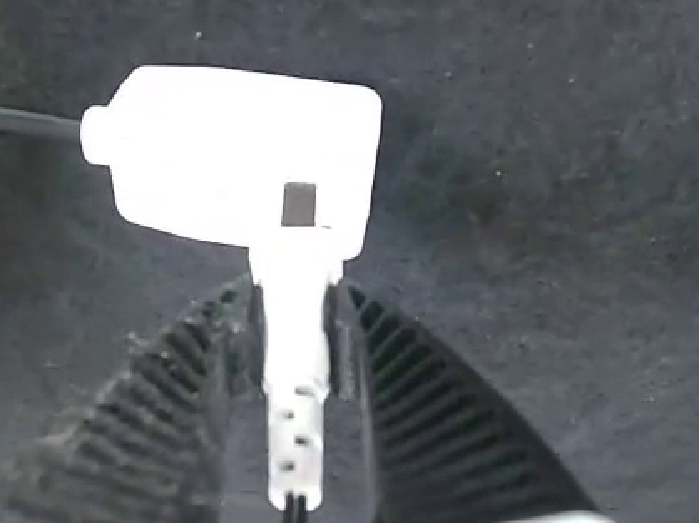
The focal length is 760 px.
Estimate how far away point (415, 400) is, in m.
0.10
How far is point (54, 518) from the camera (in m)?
0.08
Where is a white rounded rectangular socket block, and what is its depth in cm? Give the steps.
Position in the image: (203, 147)
Edges: (82, 137), (374, 175)
Size in pixels = sqrt((374 - 82)^2 + (175 - 137)^2) = 294 px
Physical size ≈ 5.6 cm
Depth = focal length * physical size / size in pixels = 760 * 5.6 / 294 = 14.5 cm
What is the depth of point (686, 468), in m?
0.19
